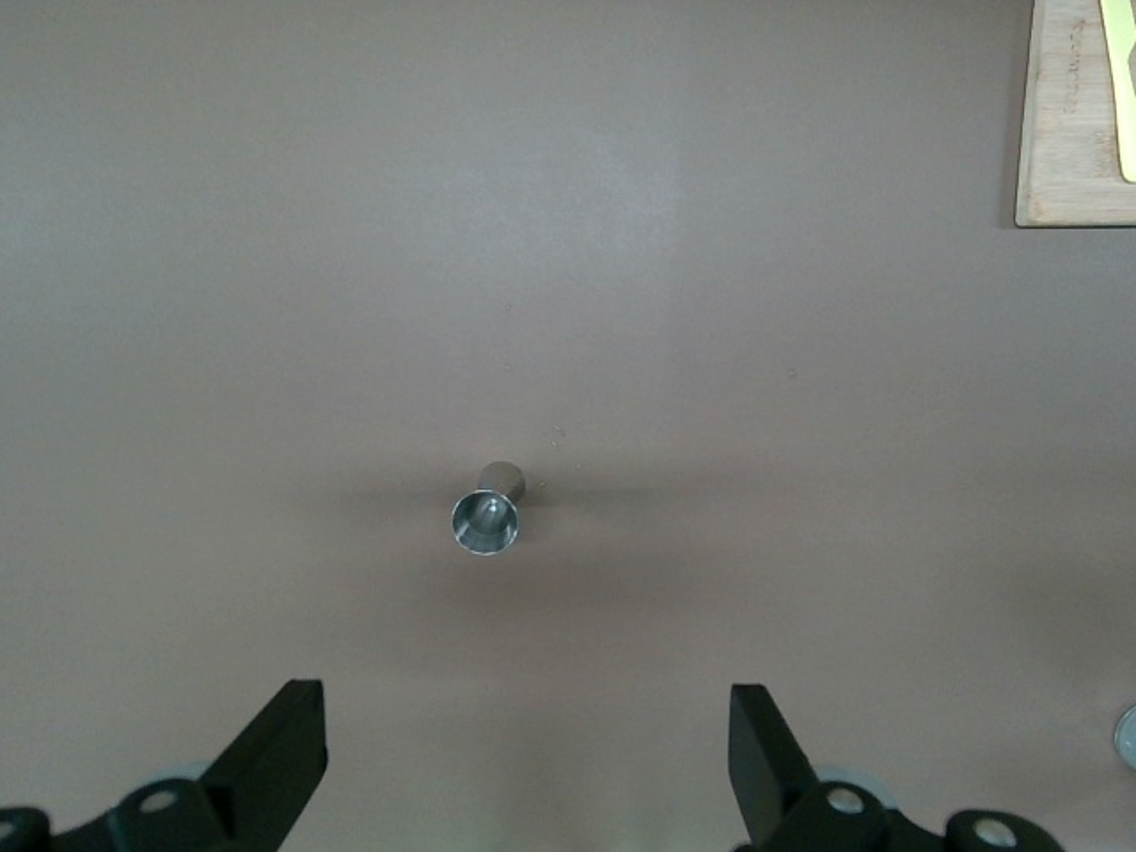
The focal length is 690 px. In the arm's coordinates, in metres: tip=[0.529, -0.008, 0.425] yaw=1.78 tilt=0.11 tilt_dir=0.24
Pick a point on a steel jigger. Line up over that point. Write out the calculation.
Steel jigger: at (489, 512)
Going straight down, the gripper lands at: (560, 406)
Offset right in the picture ≈ -0.053 m
Offset up in the picture ≈ -0.062 m
Picture right, in the arm's axes = (cos(yaw), sin(yaw)) = (cos(1.78), sin(1.78)) = (-0.208, 0.978)
Picture up, in the arm's axes = (-sin(yaw), cos(yaw)) = (-0.978, -0.208)
Move = offset right × picture right + offset up × picture up = -0.053 × (-0.208, 0.978) + (-0.062) × (-0.978, -0.208) = (0.072, -0.039) m
Target = tip + move = (0.529, -0.008) + (0.072, -0.039) = (0.601, -0.047) m
Distance to move = √(0.072² + (-0.039)²) = 0.082 m
Lined up before the move (within 0.02 m)? 0.082 ≥ 0.02, so no
